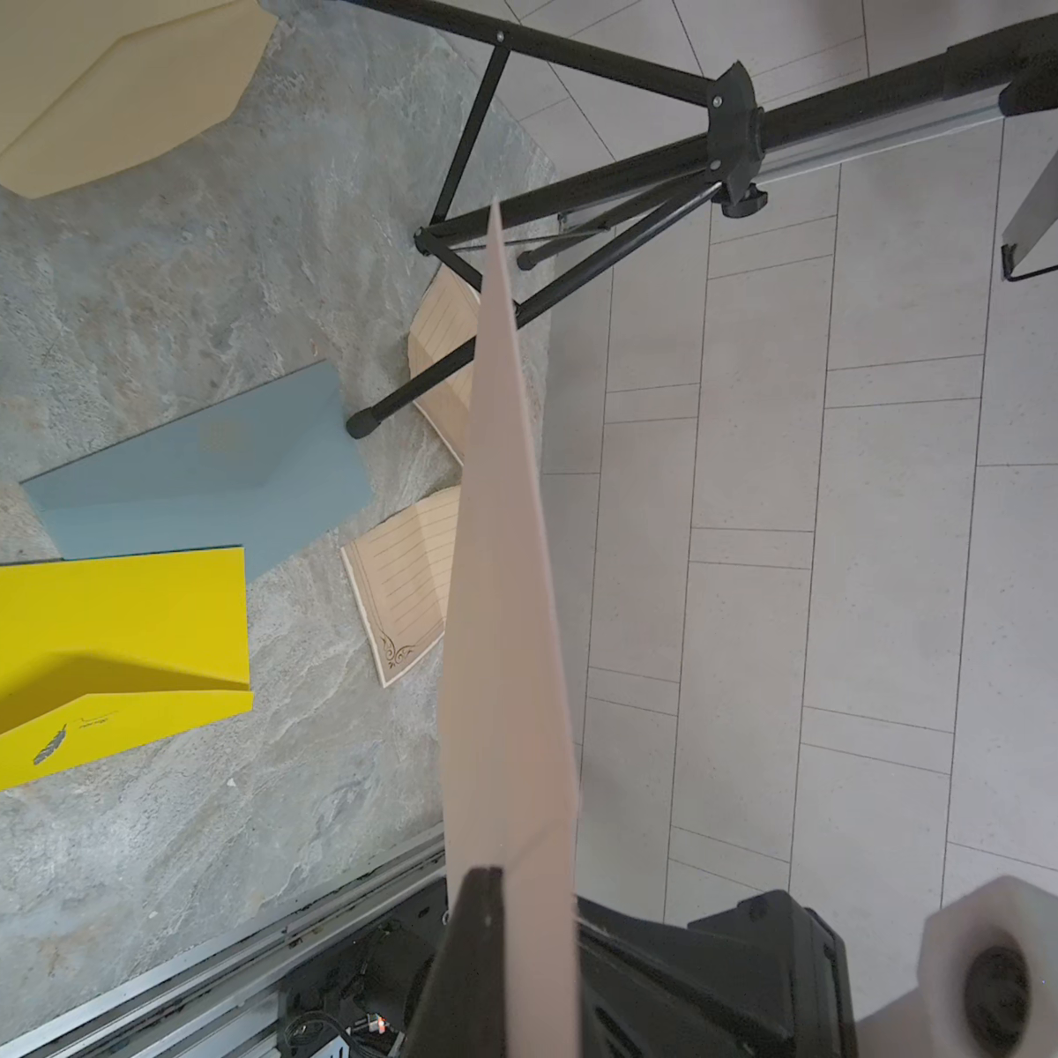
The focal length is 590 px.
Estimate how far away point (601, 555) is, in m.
0.750
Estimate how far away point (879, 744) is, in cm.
58.5
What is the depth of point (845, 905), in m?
0.601
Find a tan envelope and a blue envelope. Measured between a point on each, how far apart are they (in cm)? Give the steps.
Tan envelope: at (55, 84), depth ≈ 30.4 cm
Blue envelope: at (219, 468), depth ≈ 39.0 cm
Difference across the image ≈ 17.9 cm
Depth difference = 39.0 - 30.4 = 8.6 cm
Distance = √(difference across the image² + depth difference²) = √(17.9² + 8.6²) = 19.9 cm
